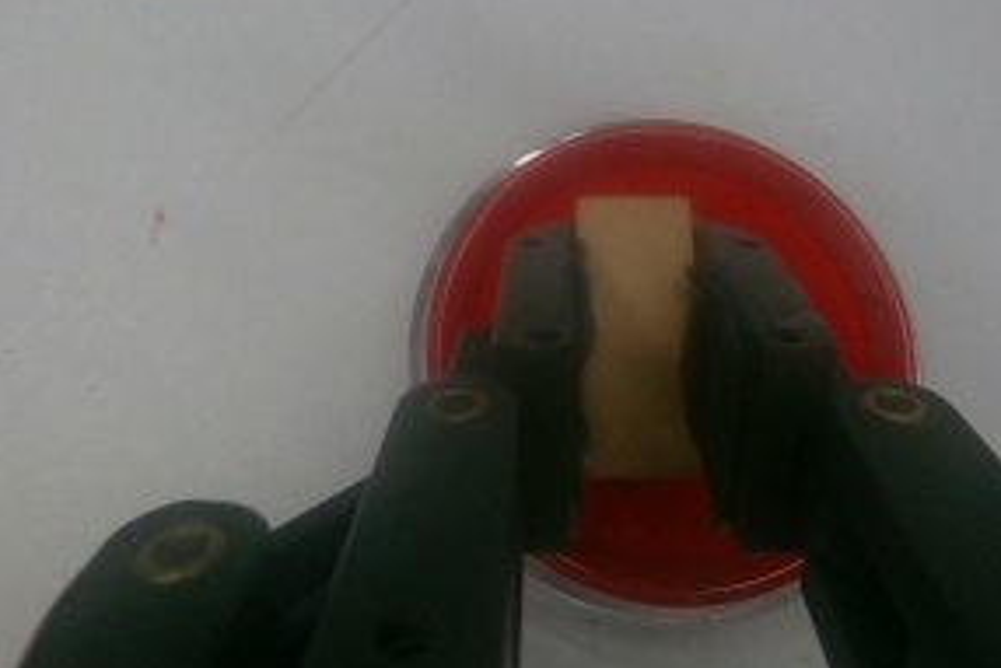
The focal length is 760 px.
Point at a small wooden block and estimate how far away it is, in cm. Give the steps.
Location: (635, 229)
Edge pixels: (633, 196), (642, 476)
Span in the image = sqrt((642 - 633)^2 + (476 - 196)^2) = 280 px
True span ≈ 3.4 cm
Distance from the camera = focal length * true span / span in the image = 760 * 3.4 / 280 = 9.2 cm
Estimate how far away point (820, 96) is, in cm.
15.2
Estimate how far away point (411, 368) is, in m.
0.128
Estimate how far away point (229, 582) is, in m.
0.056
